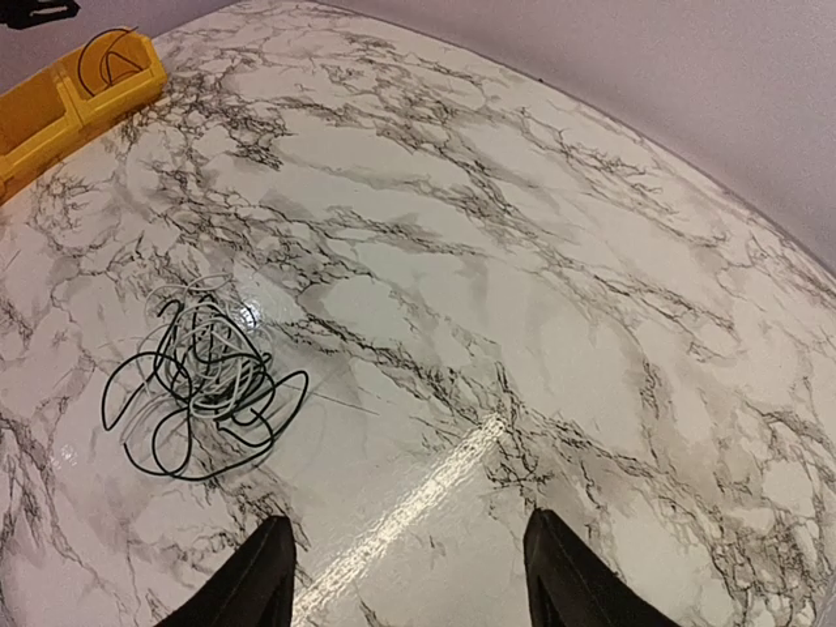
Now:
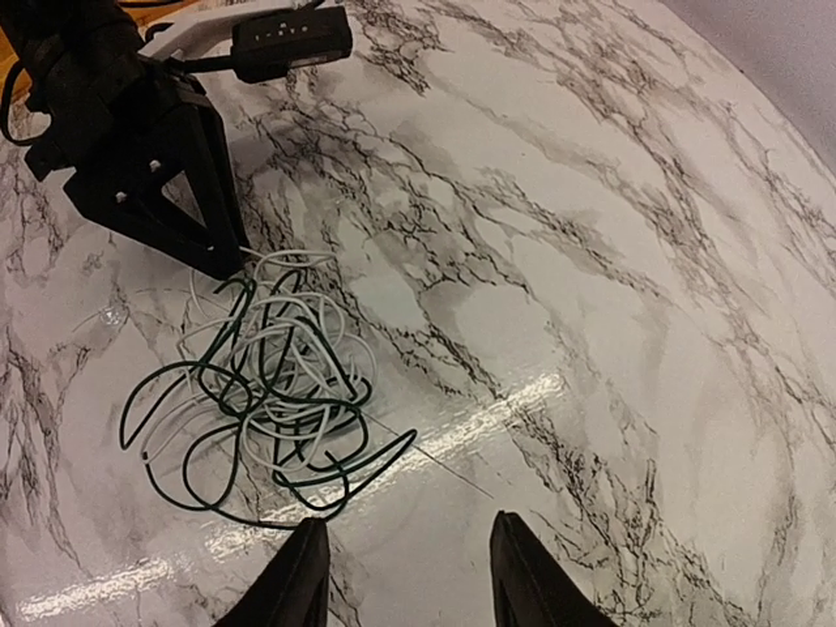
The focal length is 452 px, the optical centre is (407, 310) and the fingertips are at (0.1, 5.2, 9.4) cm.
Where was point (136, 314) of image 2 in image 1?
[100, 362]
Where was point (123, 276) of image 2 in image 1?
[85, 340]
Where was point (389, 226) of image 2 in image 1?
[268, 261]
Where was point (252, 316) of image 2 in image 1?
[184, 321]
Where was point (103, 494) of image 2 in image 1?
[95, 497]
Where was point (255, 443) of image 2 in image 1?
[201, 422]
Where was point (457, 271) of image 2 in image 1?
[320, 276]
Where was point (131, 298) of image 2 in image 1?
[94, 353]
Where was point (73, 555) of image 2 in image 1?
[75, 557]
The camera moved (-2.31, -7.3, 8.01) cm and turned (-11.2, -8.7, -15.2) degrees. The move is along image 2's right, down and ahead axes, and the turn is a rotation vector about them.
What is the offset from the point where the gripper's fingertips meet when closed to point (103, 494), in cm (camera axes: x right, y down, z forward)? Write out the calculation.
Match in image 1: (95, 497)
Lens distortion: too large to triangulate
Estimated depth ≈ 17.8 cm
Right of the camera ≈ -15.2 cm
Down from the camera ≈ 9.2 cm
Offset = (right, down, depth) − fingertips = (-15.2, 9.2, 17.8) − (0.1, 5.2, 9.4) = (-15.3, 4.0, 8.4) cm
Would the fingertips close on that exact spot? no
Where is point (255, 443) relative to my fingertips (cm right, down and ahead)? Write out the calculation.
Match in image 1: (201, 422)
Lens distortion: noticeable, but triangulation still works here
With the camera's turn undone = (201, 422) rotated by (11.2, 8.7, 15.2) degrees = (272, 284)
Shift in y = 284 − 443 = -159 px
Pixels from centre = 284 − 310 = -26 px
Depth = (focal length × move down − pixels from centre × move ahead) ÷ shift = (452 × (-7.3) − (-26) × 8.01) ÷ (-159) = (-3299.6 − (-208.26)) ÷ (-159) = -3091.34 ÷ (-159) = 19.4 cm
Right of the camera ≈ -7.0 cm
Down from the camera ≈ 6.1 cm
Offset = (right, down, depth) − fingertips = (-7.0, 6.1, 19.4) − (0.1, 5.2, 9.4) = (-7.1, 0.9, 10.0) cm
Would the fingertips close on that exact spot? no
